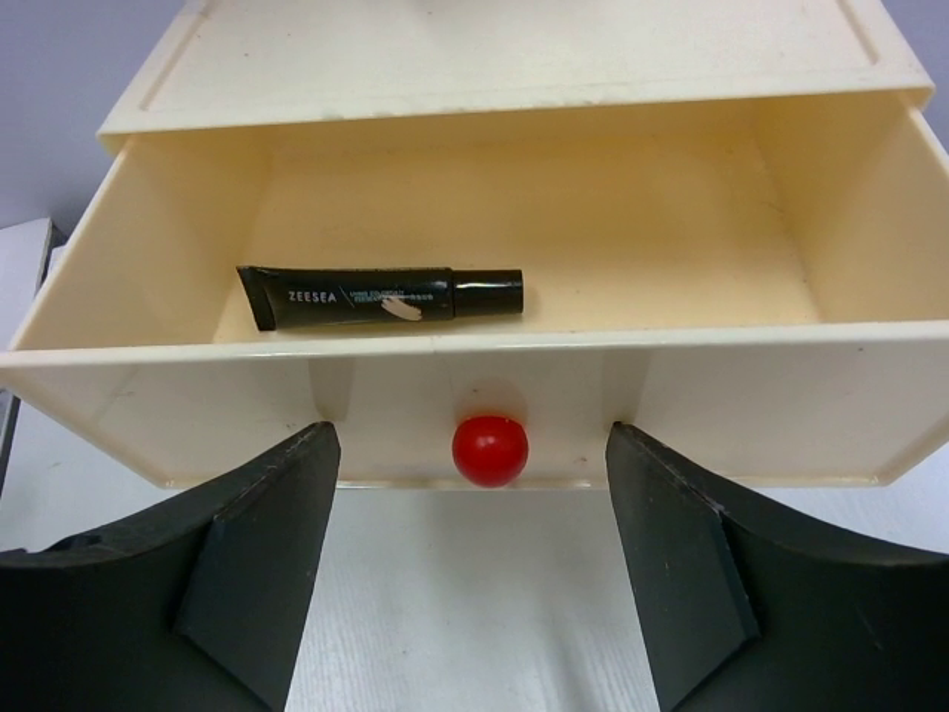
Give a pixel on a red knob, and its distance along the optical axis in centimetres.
(490,450), 13.8 cm
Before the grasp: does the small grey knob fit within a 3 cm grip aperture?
Not found
